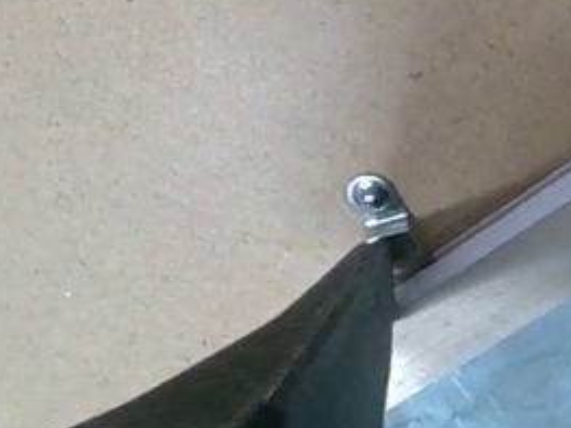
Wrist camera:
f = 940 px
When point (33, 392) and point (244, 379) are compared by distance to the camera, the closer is point (244, 379).
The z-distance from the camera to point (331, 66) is 144 mm.
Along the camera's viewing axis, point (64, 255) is 180 mm out.
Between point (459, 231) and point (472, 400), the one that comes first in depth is point (459, 231).
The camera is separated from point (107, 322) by 188 mm.
